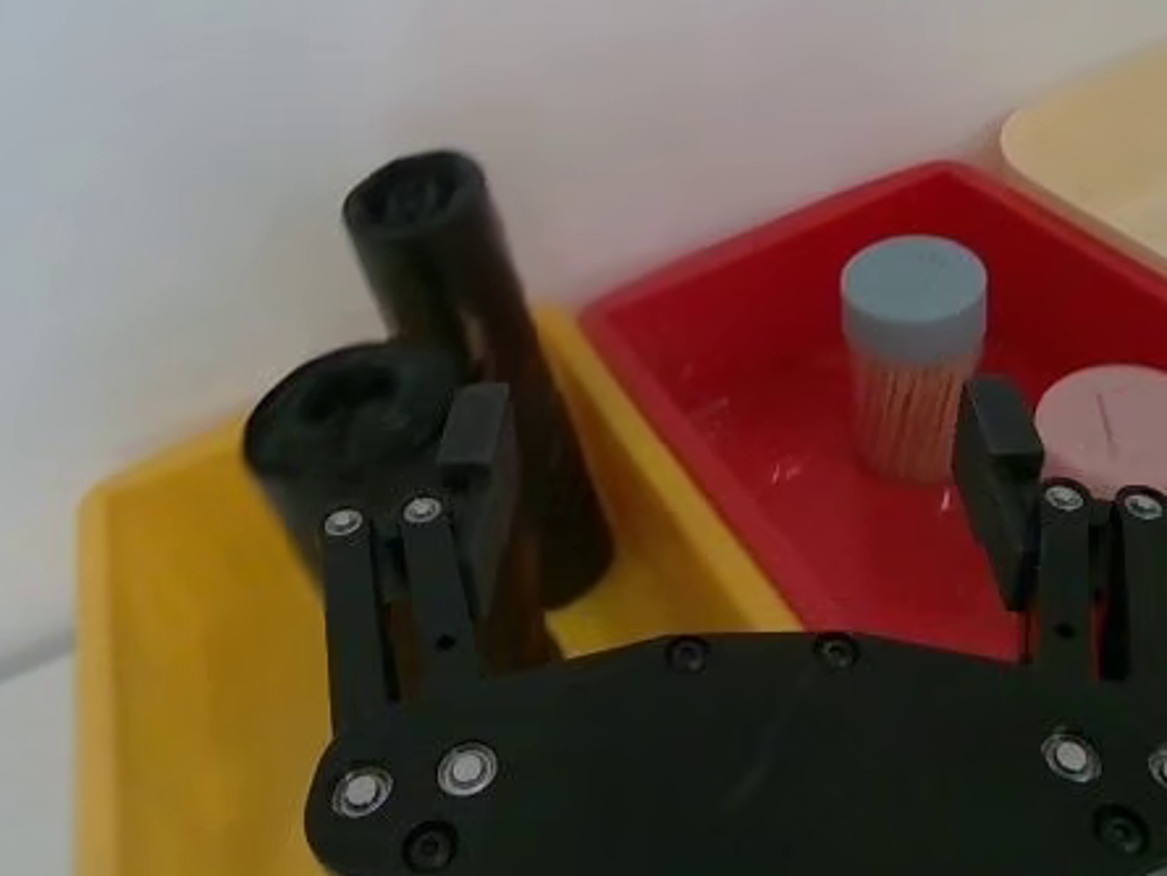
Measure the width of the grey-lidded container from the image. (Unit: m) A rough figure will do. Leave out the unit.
0.04
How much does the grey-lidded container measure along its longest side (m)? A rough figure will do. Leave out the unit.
0.09
